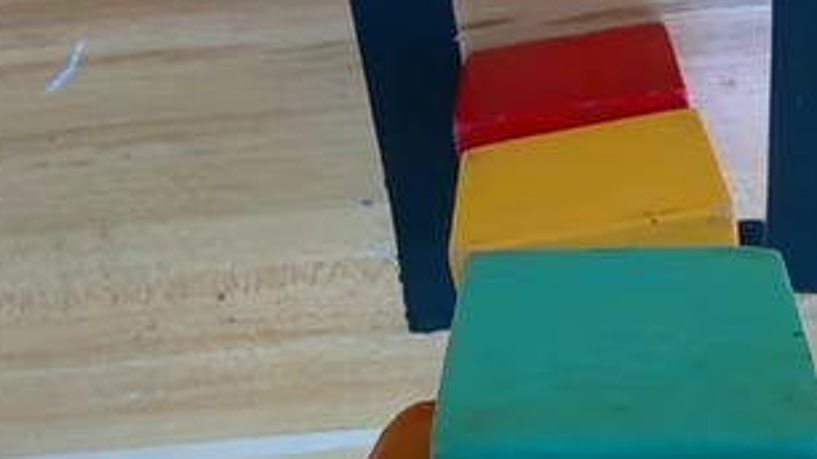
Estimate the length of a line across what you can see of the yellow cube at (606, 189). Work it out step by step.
True size ~ 4.0 cm
Endpoints: (454, 211), (721, 174)
Apparent size = sqrt((721 - 454)**2 + (211 - 174)**2) = 270 px
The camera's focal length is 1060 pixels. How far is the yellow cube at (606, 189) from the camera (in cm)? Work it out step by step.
Depth = focal length * true size / apparent size = 1060 * 4.0 / 270 = 15.7 cm
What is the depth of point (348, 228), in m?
0.232
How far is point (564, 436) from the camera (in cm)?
10.8
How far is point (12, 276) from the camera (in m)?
0.236
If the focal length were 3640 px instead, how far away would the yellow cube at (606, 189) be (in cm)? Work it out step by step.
Depth = focal length * true size / apparent size = 3640 * 4.0 / 270 = 53.9 cm
